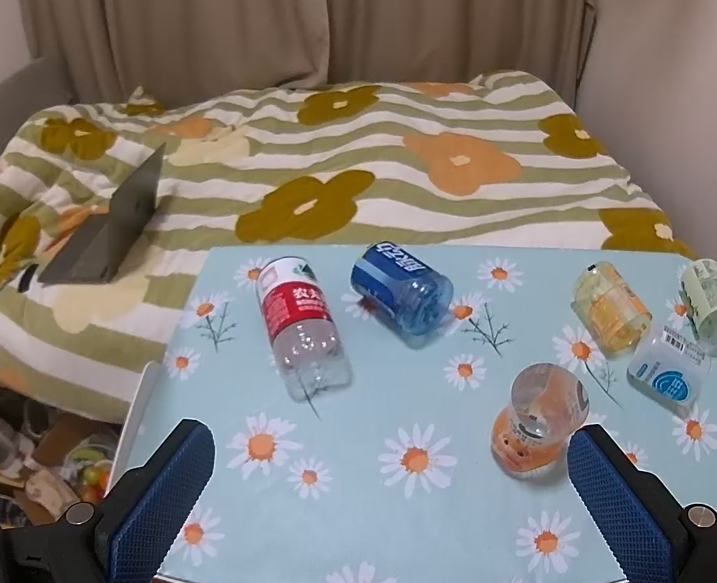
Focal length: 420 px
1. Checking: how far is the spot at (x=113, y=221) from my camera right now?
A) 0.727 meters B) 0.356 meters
A) 0.727 meters
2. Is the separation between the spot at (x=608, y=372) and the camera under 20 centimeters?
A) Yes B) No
B) No
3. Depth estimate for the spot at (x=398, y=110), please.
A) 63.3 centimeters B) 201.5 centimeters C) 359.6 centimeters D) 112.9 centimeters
D) 112.9 centimeters
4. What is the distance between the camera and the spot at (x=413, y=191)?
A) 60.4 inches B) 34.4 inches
B) 34.4 inches
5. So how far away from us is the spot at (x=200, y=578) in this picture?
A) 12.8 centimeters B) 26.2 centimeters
B) 26.2 centimeters
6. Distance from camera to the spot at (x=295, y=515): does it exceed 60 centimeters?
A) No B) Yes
A) No
